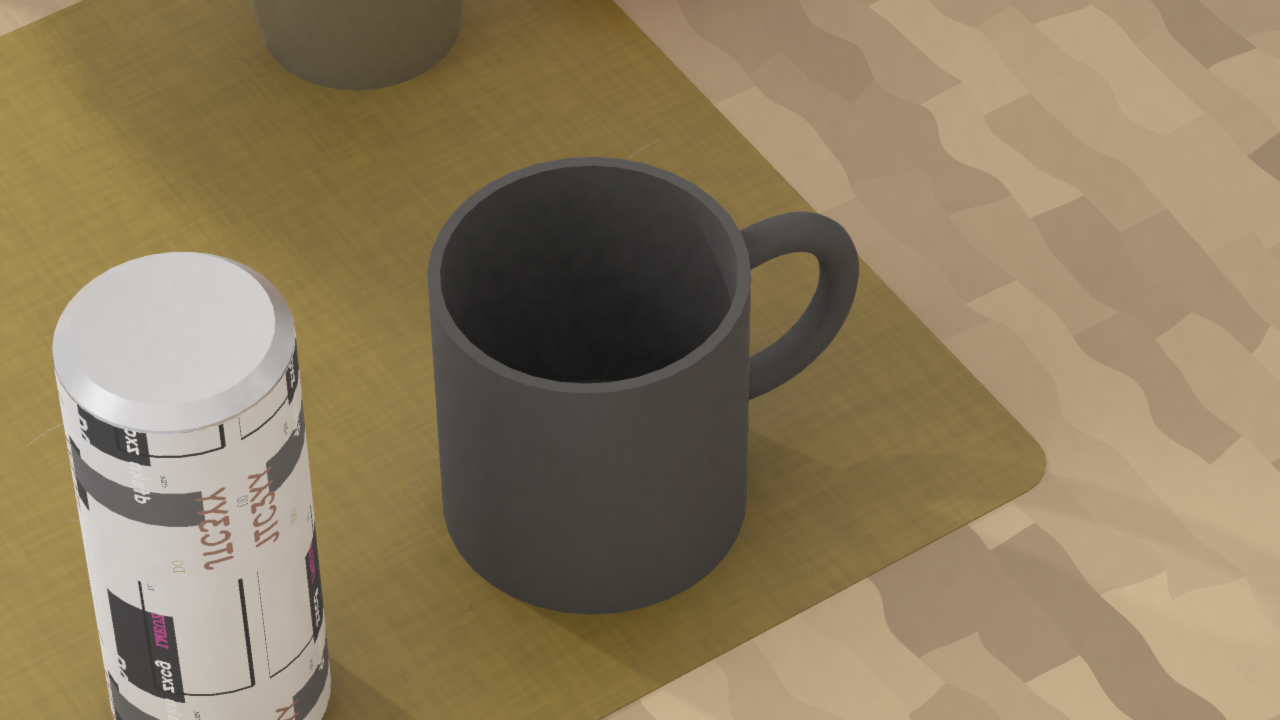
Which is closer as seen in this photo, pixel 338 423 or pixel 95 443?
pixel 95 443

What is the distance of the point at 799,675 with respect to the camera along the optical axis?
3.367 ft

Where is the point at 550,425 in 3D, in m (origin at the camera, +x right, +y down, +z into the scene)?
(-0.021, 0.015, 0.988)

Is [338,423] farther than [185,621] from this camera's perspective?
Yes

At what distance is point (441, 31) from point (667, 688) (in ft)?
0.74

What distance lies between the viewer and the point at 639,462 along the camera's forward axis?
1.00m

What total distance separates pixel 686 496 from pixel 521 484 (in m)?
0.04

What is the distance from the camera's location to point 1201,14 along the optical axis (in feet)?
3.87

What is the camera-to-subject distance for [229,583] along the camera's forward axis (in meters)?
0.95

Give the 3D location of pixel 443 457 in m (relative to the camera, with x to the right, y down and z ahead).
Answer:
(-0.048, 0.024, 1.035)

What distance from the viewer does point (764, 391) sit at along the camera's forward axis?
1062 mm

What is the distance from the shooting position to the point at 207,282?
93.1 cm

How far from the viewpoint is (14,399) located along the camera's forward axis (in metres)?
1.09

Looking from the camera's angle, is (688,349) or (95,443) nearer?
(95,443)

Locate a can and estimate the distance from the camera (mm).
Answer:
[194,491], 923 mm

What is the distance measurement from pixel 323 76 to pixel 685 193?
0.17 m

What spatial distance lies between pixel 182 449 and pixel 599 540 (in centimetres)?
14.0

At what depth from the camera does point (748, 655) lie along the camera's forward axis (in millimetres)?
1031
